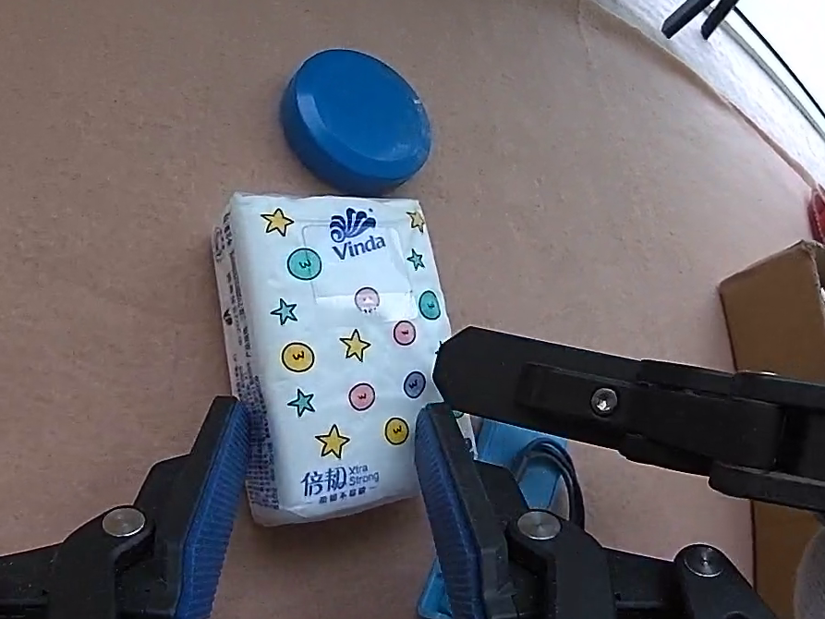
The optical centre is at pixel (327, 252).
Q: If the camera's axes are x right, y down, z forward, what are the coordinates of the tissue pack relative to the camera, in millimeters?
A: (0, 20, 119)
